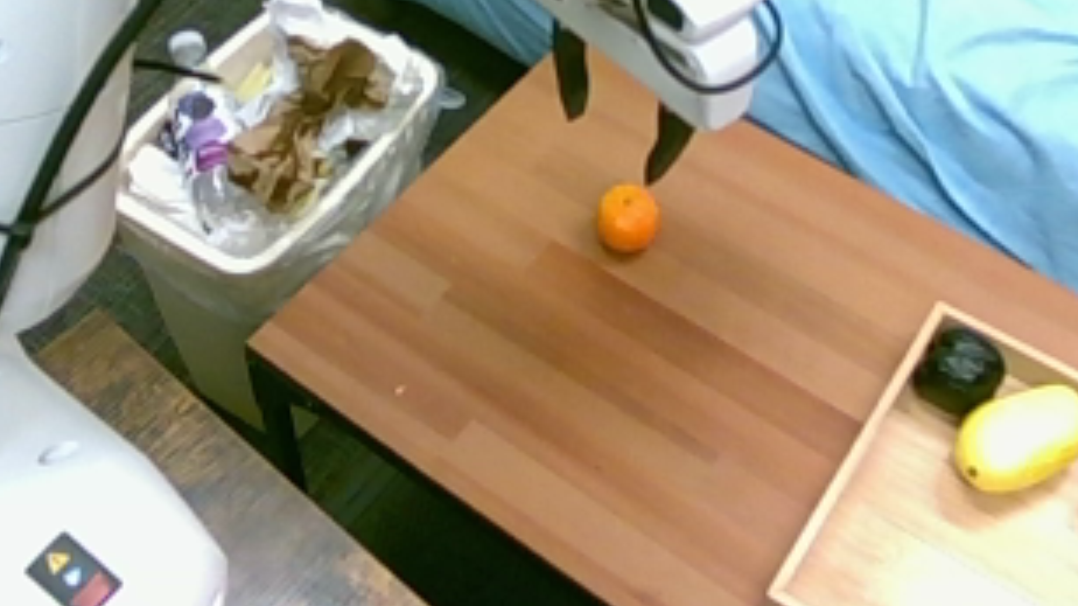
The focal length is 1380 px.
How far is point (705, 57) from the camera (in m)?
0.86
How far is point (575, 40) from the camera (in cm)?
99.6
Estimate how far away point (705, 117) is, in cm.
89.3
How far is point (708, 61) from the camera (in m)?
0.86
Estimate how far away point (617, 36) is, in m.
0.94
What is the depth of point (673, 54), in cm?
89.8
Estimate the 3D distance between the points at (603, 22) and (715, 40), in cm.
10.3
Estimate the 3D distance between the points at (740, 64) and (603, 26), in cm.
10.9
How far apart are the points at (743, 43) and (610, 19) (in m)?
0.10
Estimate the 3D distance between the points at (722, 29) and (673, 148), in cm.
13.6
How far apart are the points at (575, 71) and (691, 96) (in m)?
0.14
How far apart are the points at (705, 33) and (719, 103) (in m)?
0.06
